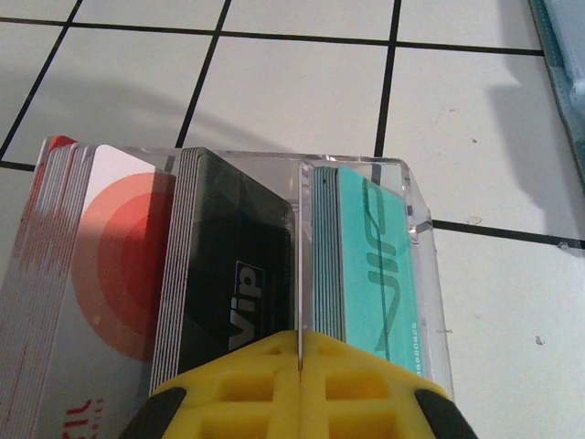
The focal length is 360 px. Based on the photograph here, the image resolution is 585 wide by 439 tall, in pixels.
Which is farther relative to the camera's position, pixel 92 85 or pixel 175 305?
pixel 92 85

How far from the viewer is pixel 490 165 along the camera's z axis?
0.537ft

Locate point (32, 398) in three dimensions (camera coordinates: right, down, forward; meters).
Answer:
(-0.054, 0.037, 0.075)

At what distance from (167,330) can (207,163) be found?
45 millimetres

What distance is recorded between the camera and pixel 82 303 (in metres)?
0.08

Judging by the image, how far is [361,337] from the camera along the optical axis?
10.1 centimetres

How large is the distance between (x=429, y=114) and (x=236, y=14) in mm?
128

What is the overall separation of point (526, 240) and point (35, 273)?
6.79 inches

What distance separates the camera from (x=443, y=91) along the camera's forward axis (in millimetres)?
180

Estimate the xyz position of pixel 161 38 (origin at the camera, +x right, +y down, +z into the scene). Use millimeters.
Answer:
(-77, -108, 213)

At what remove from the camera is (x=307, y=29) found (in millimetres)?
203

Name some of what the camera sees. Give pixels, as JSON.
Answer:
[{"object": "small clear plastic box", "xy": [417, 207]}]

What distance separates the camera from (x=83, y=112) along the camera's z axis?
200 millimetres

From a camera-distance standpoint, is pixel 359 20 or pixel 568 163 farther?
pixel 359 20

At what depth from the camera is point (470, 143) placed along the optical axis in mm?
169

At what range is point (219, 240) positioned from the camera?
3.95 inches

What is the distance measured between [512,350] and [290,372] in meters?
0.11
